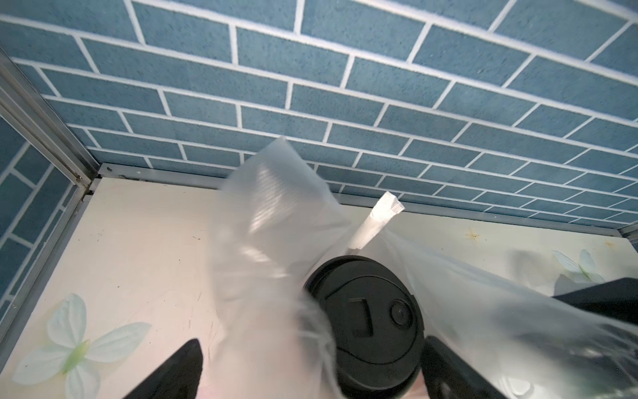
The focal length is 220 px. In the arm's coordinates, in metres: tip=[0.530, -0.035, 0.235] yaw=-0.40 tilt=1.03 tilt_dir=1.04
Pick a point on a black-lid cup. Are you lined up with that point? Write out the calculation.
Black-lid cup: at (366, 317)
Spot straight below the gripper: (272, 353)
Error right in the image ≈ 0.044 m
Error up in the image ≈ 0.015 m
Image right, in the arm's axes = (cos(yaw), sin(yaw)) = (cos(-0.40), sin(-0.40)) = (0.921, -0.389)
Image up, in the arm's axes = (-sin(yaw), cos(yaw)) = (0.389, 0.921)
Move = error right * image right + error up * image up = 0.044 * (0.921, -0.389) + 0.015 * (0.389, 0.921) = (0.046, -0.003) m
Target = tip + move = (0.530, -0.035) + (0.046, -0.003) = (0.576, -0.038) m
Length of the move = sqrt(0.046^2 + (-0.003)^2) = 0.046 m
Lined up (within 0.02 m)? 0.046 >= 0.02, so no
